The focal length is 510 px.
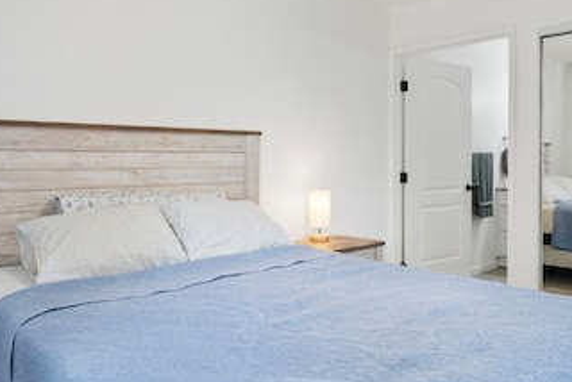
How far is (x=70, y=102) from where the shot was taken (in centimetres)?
247

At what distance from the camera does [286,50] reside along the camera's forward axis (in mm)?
3516

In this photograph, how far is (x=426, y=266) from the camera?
4.46 m

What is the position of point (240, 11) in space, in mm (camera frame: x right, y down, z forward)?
(-300, -1167, 3217)

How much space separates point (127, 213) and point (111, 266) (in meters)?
0.29

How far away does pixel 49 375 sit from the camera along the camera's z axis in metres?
1.28

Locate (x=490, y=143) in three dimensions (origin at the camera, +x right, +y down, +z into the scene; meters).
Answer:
(2.19, -0.52, 5.57)

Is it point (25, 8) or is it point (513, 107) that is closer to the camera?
point (25, 8)

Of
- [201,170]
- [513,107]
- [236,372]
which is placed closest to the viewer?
[236,372]

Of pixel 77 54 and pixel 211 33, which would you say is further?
pixel 211 33

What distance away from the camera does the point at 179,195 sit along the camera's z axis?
2780mm

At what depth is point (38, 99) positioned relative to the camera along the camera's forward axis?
236cm

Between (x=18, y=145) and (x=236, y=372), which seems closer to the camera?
(x=236, y=372)

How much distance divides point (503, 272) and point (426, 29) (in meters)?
2.85

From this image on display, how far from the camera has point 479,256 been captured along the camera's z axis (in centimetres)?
537

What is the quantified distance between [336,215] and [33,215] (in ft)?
7.44

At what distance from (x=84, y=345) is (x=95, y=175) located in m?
1.36

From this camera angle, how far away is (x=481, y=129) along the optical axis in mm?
5484

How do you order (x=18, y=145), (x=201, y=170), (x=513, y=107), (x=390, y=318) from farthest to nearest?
(x=513, y=107)
(x=201, y=170)
(x=18, y=145)
(x=390, y=318)

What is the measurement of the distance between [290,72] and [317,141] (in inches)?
21.8

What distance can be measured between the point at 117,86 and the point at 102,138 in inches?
12.1

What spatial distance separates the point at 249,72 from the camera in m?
3.29

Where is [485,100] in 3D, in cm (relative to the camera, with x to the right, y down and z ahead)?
(214, -99, 555)
